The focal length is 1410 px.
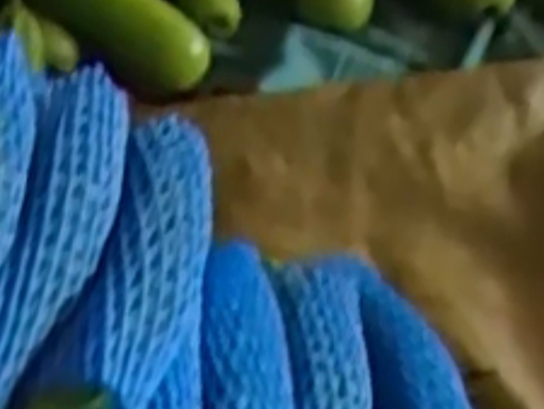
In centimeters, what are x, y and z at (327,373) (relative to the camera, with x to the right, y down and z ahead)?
(3.0, 9.1, 76.0)

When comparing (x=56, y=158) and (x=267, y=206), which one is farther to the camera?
(x=267, y=206)

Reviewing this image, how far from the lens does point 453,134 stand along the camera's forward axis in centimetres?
113.1

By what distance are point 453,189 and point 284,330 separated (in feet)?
1.238

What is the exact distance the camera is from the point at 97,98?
74.6 cm

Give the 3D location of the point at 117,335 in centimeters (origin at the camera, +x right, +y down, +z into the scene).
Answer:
(-6.8, 5.7, 63.0)

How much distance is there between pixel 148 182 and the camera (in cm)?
69.8

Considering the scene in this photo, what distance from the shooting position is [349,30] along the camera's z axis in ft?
4.192

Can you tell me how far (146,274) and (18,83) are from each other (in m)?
0.116

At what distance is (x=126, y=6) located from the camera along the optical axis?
1181 mm

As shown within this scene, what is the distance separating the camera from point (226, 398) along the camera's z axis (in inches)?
27.28

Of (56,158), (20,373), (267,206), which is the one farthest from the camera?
(267,206)

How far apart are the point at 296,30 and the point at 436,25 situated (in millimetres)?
174

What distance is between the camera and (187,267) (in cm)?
68.0

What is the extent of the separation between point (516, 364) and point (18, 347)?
1.467ft

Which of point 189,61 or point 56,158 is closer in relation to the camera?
point 56,158

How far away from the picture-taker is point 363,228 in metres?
1.138

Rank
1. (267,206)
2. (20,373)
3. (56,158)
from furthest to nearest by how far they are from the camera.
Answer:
(267,206), (56,158), (20,373)

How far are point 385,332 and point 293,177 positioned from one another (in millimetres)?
311

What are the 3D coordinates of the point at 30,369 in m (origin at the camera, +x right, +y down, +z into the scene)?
(-0.106, 0.072, 0.629)

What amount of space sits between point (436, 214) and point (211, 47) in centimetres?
24.7

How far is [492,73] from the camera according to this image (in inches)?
44.47

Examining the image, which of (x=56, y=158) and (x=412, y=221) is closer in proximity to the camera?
(x=56, y=158)
